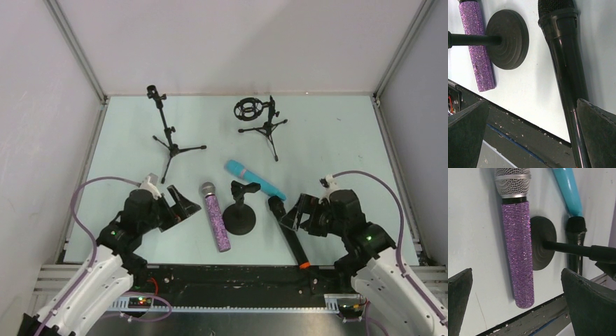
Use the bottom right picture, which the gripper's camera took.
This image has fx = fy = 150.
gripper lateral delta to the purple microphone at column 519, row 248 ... Right 0.4 centimetres.
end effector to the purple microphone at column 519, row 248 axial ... 7.2 centimetres.
